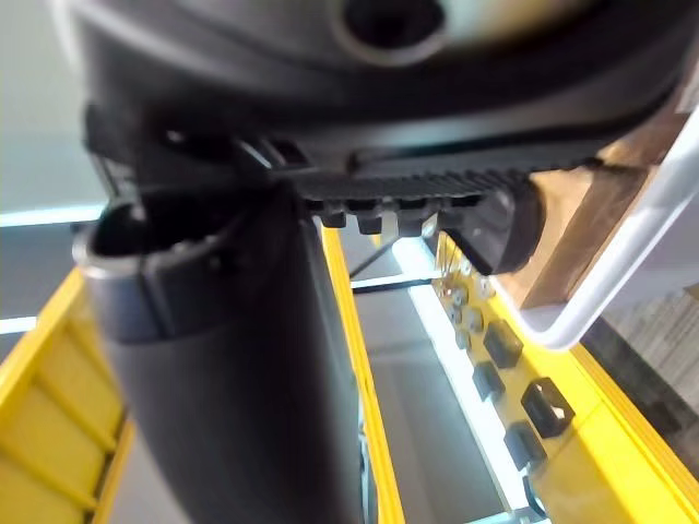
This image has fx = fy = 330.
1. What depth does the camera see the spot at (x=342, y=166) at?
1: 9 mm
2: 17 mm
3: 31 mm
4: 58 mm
4
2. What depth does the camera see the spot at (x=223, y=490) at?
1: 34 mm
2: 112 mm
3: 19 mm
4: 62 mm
4
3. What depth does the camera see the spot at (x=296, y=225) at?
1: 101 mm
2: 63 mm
2
